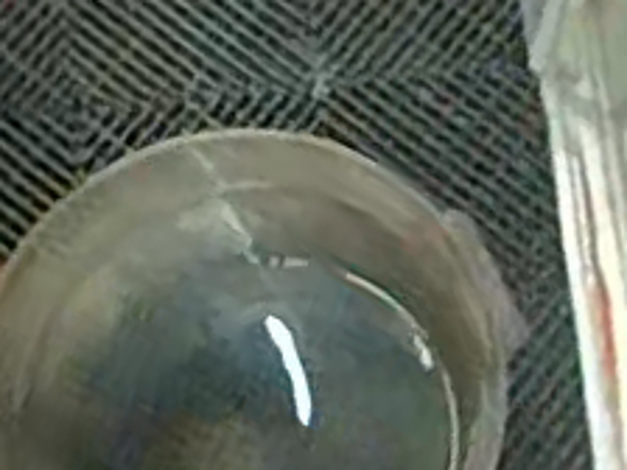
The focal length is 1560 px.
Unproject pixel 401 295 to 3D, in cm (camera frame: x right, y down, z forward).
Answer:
(6.0, 4.1, 106.3)

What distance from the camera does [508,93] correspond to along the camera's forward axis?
124.6 centimetres

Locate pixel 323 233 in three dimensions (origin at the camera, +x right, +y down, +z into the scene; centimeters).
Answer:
(0.7, -0.1, 105.9)

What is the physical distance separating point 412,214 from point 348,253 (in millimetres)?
123

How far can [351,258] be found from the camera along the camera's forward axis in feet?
3.477

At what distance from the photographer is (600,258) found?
3.049 feet

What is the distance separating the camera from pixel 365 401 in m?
1.189

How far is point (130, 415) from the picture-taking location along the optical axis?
1114mm

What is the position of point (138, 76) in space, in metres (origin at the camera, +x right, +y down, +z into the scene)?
(-0.144, -0.131, 1.291)

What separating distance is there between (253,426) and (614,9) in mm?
435

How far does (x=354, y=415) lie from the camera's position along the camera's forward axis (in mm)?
1180

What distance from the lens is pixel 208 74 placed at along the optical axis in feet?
4.231

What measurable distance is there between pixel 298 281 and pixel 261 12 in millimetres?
239

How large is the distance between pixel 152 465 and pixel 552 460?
303 mm

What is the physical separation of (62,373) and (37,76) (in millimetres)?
310

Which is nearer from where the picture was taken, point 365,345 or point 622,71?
point 622,71

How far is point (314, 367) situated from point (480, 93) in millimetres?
259

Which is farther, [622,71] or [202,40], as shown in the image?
[202,40]

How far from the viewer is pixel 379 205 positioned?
0.957m

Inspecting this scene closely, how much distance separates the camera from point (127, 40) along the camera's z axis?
130.4 cm
